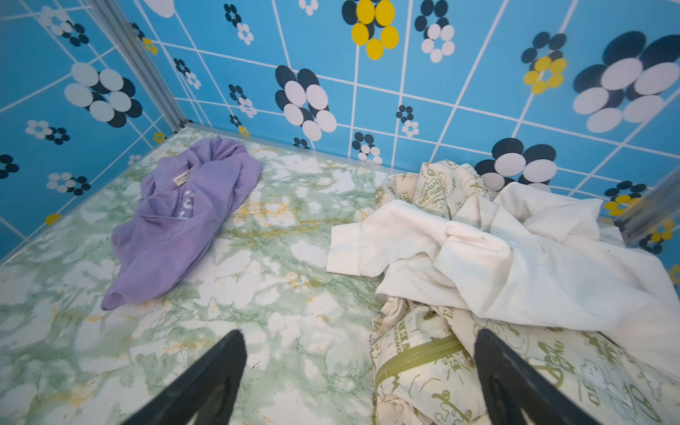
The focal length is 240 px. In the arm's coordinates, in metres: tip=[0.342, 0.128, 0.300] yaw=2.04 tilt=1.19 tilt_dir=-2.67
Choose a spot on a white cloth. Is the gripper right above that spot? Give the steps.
White cloth: at (534, 270)
Going straight down, the gripper lands at: (355, 400)
Gap right in the picture ≈ 0.218 m
Gap up in the picture ≈ 0.108 m
Picture right, in the arm's axes = (cos(yaw), sin(yaw)) = (cos(2.04), sin(2.04)) = (-0.452, 0.892)
Picture up, in the arm's axes = (-sin(yaw), cos(yaw)) = (-0.892, -0.452)
Move = gap right * picture right + gap up * picture up = 0.218 * (-0.452, 0.892) + 0.108 * (-0.892, -0.452) = (-0.195, 0.146) m
New position = tip + move = (0.342, 0.128) + (-0.195, 0.146) = (0.147, 0.274) m
Distance to move = sqrt((-0.195)^2 + 0.146^2) = 0.244 m
Lined up (within 0.02 m)? 0.244 >= 0.02, so no
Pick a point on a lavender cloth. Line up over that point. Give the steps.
Lavender cloth: at (161, 244)
Going straight down, the gripper lands at: (355, 400)
Gap right in the picture ≈ -0.327 m
Gap up in the picture ≈ 0.196 m
Picture right, in the arm's axes = (cos(yaw), sin(yaw)) = (cos(2.04), sin(2.04)) = (-0.452, 0.892)
Picture up, in the arm's axes = (-sin(yaw), cos(yaw)) = (-0.892, -0.452)
Move = gap right * picture right + gap up * picture up = -0.327 * (-0.452, 0.892) + 0.196 * (-0.892, -0.452) = (-0.027, -0.380) m
New position = tip + move = (0.342, 0.128) + (-0.027, -0.380) = (0.315, -0.252) m
Distance to move = sqrt((-0.027)^2 + (-0.380)^2) = 0.381 m
Lined up before moving (within 0.02 m)? 0.381 >= 0.02, so no
